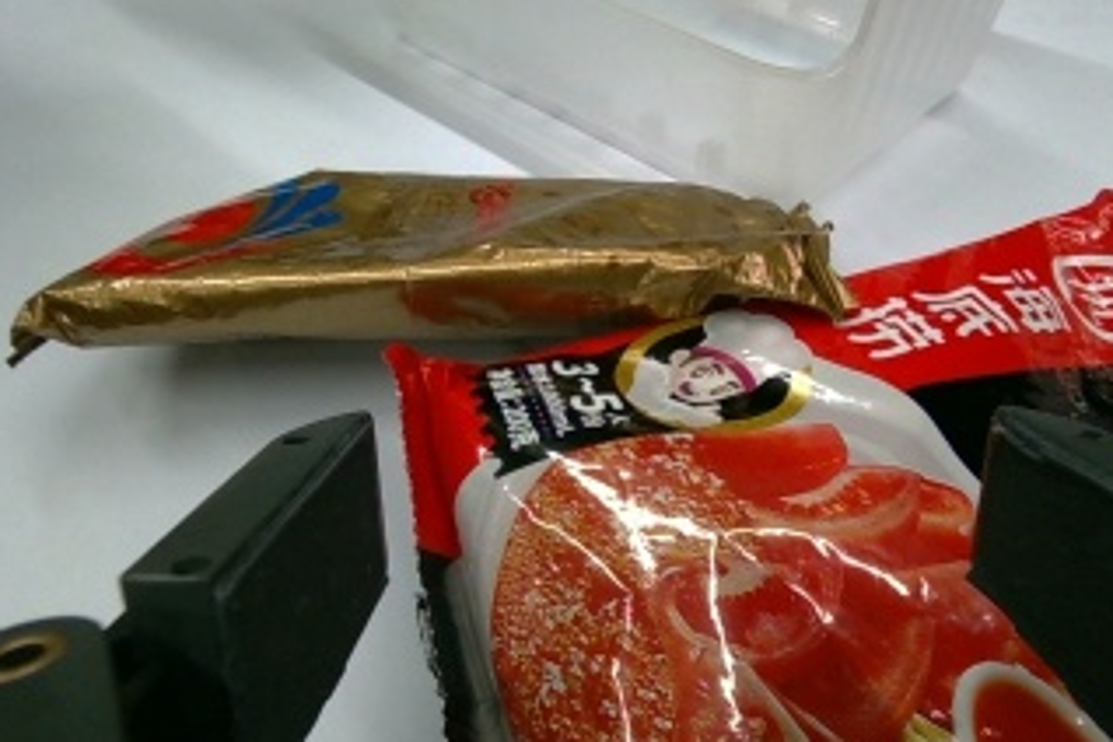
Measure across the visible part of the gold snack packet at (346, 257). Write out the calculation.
Actual size ≈ 17.2 cm
Edge pixels: (77, 272), (828, 232)
Size in pixels = √((828 − 77)² + (272 − 232)²) = 752 px
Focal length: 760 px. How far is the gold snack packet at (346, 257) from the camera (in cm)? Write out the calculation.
Distance from the camera = focal length × actual size ÷ size in pixels = 760 × 17.2 ÷ 752 = 17.4 cm
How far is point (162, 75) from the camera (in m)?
0.316
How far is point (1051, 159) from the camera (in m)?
0.266
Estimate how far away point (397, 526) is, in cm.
17.6
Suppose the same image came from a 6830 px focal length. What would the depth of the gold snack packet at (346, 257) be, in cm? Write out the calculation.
Distance from the camera = focal length × actual size ÷ size in pixels = 6830 × 17.2 ÷ 752 = 156.2 cm
